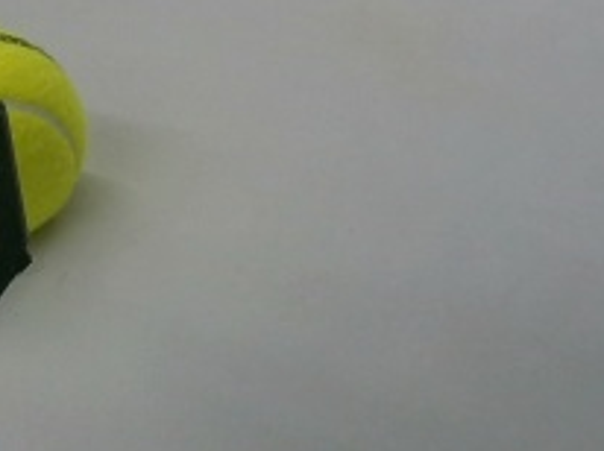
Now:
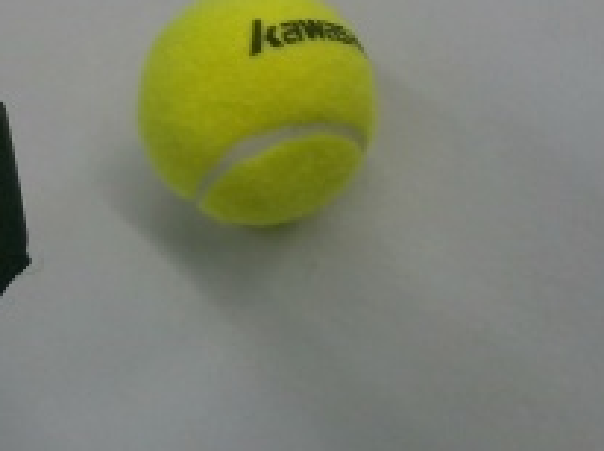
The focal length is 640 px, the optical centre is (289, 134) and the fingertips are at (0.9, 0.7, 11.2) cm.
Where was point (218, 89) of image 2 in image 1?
out of view
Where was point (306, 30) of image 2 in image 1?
out of view
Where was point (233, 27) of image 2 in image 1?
out of view
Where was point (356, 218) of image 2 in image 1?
[106, 228]
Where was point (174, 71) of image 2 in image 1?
out of view
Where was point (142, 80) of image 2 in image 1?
out of view
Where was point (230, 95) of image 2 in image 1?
out of view
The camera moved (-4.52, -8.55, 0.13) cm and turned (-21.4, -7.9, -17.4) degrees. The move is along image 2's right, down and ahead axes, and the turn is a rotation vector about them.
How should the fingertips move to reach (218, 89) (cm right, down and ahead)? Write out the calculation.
Match in image 1: out of view, so can't triangulate
Depth by eye: about 15.0 cm
Right of the camera = (x - centre x) * depth / focal length = (218 - 289) * 15.0 / 640 = -1.7 cm
Down from the camera = (y - centre y) * depth / focal length = (89 - 134) * 15.0 / 640 = -1.1 cm
Offset = (right, down, depth) - fingertips = (-1.7, -1.1, 15.0) - (0.9, 0.7, 11.2) = (-2.6, -1.8, 3.8) cm
Between the fingers? no
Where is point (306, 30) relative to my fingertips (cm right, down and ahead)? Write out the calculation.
Match in image 1: out of view, so can't triangulate
Depth by eye: about 15.7 cm
Right of the camera = (x - centre x) * depth / focal length = (306 - 289) * 15.7 / 640 = 0.4 cm
Down from the camera = (y - centre y) * depth / focal length = (30 - 134) * 15.7 / 640 = -2.6 cm
Offset = (right, down, depth) - fingertips = (0.4, -2.6, 15.7) - (0.9, 0.7, 11.2) = (-0.5, -3.3, 4.5) cm
Between the fingers? no
